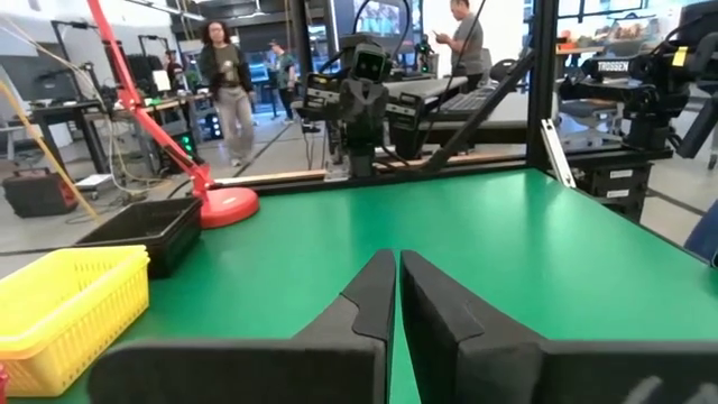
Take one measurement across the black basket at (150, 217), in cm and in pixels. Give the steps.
Actual size ≈ 15.6 cm
Edges: (79, 246), (197, 236)
Apparent size = √((197 - 79)² + (246 - 236)²) = 118 px
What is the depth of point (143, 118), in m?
0.654
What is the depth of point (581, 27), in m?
4.583
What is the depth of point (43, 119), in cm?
343.6
